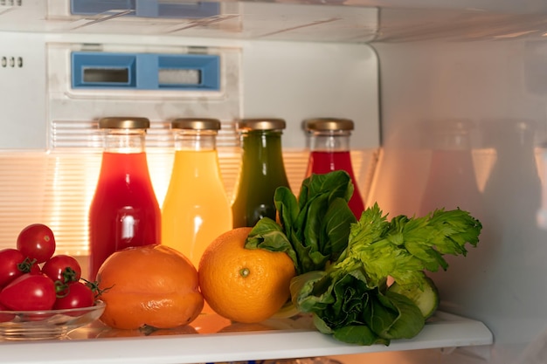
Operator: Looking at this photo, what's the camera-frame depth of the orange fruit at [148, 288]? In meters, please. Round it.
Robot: 0.96 meters.
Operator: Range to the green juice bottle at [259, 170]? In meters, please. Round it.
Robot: 1.10 meters.
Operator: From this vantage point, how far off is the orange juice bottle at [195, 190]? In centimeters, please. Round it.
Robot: 108 centimeters.
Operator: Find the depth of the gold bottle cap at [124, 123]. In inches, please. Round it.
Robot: 41 inches.
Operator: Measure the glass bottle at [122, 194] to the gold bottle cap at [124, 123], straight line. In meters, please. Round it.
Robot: 0.06 meters.
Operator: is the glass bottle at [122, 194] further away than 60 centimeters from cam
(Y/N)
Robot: Y.
